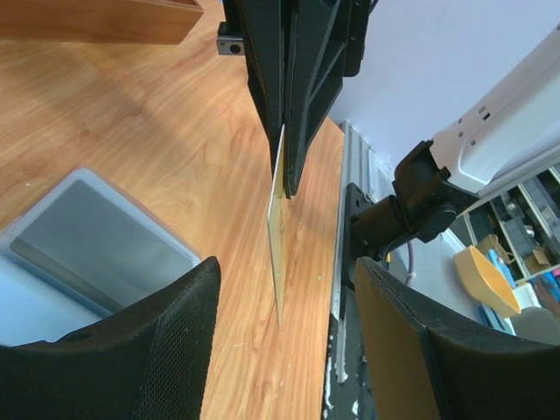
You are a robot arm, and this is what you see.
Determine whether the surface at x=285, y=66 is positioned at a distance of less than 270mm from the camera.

Yes.

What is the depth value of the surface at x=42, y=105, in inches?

~10.2in.

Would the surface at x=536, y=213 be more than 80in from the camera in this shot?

Yes.

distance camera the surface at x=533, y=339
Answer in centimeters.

~132.9cm.

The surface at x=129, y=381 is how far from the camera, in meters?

~0.063m.

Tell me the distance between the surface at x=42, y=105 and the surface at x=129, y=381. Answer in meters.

~0.257m.

